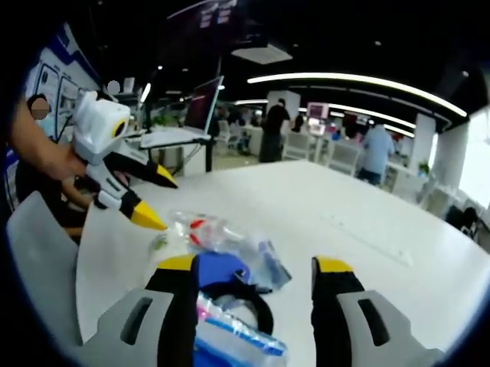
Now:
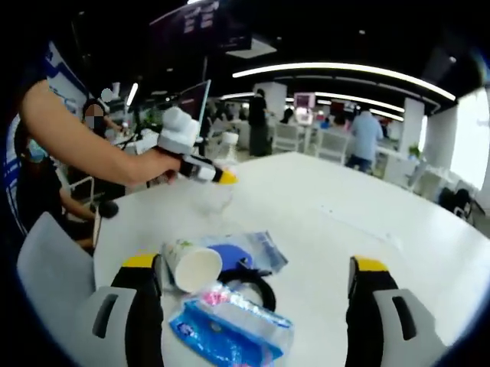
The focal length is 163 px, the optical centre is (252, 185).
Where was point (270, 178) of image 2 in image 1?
[278, 184]
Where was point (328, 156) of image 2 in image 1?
[338, 168]
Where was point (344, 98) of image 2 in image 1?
[356, 111]
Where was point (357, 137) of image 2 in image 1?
[368, 151]
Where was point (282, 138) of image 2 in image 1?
[293, 146]
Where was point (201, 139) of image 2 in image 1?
[209, 137]
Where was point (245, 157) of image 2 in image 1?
[253, 163]
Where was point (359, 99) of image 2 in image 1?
[372, 112]
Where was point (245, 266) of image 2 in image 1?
[241, 280]
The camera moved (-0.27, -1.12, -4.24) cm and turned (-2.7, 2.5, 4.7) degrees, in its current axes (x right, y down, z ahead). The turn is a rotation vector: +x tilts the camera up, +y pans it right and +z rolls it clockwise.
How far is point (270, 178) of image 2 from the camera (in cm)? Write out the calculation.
In image 1: (278, 184)
Lens distortion: small
Without the rotation = (278, 184) rotated by (2.7, -2.5, -4.7) degrees = (270, 175)
Shift in y = 175 - 178 = -3 px, too small to triangulate
Depth ≈ 65.0 cm
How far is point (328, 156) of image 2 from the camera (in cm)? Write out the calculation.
In image 1: (338, 168)
Lens distortion: too large to triangulate
Depth ≈ 238.3 cm
